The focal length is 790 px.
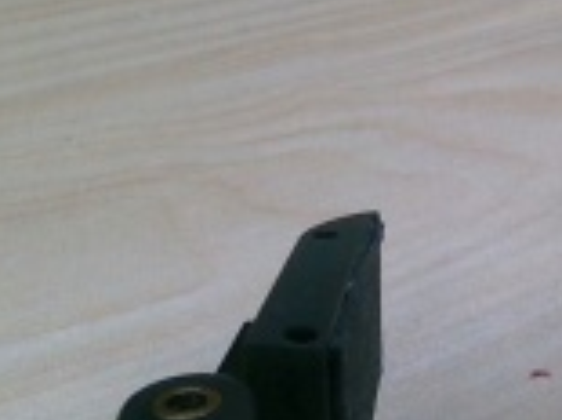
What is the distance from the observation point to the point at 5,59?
0.19 meters

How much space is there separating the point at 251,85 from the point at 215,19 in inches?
0.93

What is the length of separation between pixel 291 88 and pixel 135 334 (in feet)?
0.22

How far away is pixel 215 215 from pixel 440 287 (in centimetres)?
4.7

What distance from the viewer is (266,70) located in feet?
0.62

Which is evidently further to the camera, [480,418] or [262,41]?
[262,41]

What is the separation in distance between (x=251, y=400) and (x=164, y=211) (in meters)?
0.09

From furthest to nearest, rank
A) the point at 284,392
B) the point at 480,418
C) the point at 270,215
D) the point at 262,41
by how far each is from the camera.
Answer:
the point at 262,41 > the point at 270,215 > the point at 480,418 > the point at 284,392

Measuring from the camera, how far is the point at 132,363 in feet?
0.48

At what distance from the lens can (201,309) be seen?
15.1cm

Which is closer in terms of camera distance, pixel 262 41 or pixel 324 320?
pixel 324 320

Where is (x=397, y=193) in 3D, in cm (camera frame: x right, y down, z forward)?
(2.4, -0.3, 16.3)

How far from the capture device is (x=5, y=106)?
7.30 inches

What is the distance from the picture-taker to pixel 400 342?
14.2cm

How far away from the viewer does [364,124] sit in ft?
0.58

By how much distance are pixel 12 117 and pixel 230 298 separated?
0.07 metres

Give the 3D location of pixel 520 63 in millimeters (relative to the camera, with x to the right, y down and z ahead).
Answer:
(57, -36, 184)

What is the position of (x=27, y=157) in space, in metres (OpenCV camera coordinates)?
(-0.050, -0.010, 0.176)

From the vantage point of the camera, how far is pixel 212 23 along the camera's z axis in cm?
19.8

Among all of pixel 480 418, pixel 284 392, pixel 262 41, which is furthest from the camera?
pixel 262 41

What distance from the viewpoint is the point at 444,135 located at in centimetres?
17.2

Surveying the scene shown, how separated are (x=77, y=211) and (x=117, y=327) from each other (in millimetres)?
28
